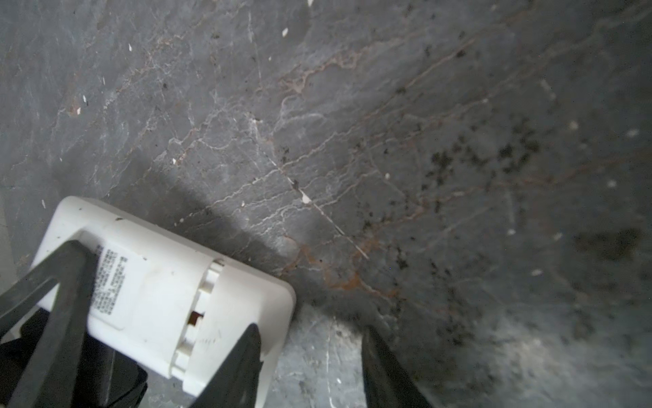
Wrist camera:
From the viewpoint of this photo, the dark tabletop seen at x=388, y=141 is 8.6 cm away.
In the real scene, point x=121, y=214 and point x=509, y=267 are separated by 17.2 cm, point to point.
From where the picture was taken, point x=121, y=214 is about 12.1 cm away.
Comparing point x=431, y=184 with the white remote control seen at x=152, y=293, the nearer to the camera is point x=431, y=184.
